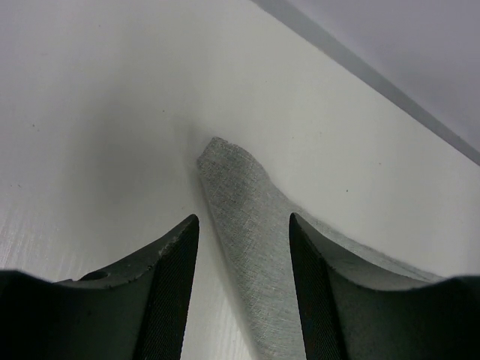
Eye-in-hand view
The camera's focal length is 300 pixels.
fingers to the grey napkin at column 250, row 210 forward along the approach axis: 2.5cm
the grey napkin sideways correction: 0.6cm to the right
